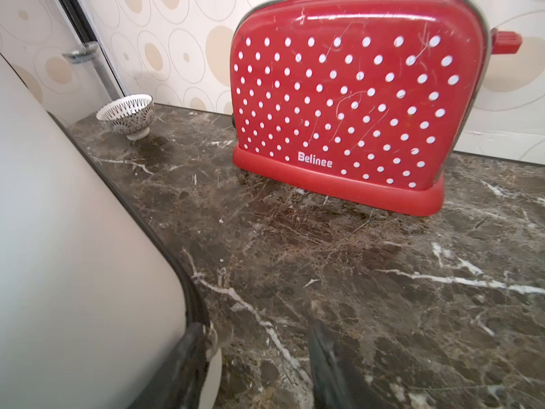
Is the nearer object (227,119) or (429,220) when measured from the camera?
(429,220)

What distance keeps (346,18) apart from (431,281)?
23.4cm

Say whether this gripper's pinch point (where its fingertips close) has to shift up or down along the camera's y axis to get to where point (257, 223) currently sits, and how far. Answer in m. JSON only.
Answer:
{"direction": "up", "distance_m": 0.027}

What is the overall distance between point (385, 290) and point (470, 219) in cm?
13.7

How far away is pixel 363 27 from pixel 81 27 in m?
0.742

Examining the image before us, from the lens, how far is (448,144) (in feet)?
0.725

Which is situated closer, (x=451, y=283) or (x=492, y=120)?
(x=451, y=283)

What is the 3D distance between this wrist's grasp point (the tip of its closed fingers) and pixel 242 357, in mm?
128

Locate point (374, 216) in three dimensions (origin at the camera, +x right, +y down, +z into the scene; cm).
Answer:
(12.2, 1.3, 28.8)

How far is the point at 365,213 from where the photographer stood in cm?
29.2

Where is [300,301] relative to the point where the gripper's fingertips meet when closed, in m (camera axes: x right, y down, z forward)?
(0.033, 0.038, 0.132)

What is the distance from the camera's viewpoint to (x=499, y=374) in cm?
18.3

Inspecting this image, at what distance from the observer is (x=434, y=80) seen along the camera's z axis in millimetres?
195

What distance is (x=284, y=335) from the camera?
8.16 inches

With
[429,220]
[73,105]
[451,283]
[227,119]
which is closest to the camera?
[451,283]

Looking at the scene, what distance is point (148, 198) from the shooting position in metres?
0.342

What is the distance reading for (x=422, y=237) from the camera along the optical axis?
263 mm

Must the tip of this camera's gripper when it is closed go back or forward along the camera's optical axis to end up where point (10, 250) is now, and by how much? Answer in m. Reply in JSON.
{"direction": "back", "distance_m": 0.044}

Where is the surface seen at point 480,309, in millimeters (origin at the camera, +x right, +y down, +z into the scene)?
(178, 85, 213)

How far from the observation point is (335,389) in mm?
67

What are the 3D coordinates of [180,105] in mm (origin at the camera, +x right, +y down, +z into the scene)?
(-253, -252, 606)

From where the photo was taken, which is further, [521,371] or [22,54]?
[22,54]

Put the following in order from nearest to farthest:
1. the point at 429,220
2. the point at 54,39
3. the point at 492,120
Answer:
the point at 429,220 → the point at 492,120 → the point at 54,39

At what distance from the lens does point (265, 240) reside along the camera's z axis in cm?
27.6

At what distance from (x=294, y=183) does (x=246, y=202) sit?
7.1 centimetres

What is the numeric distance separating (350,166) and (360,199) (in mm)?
40

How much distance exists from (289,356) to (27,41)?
32.27 inches
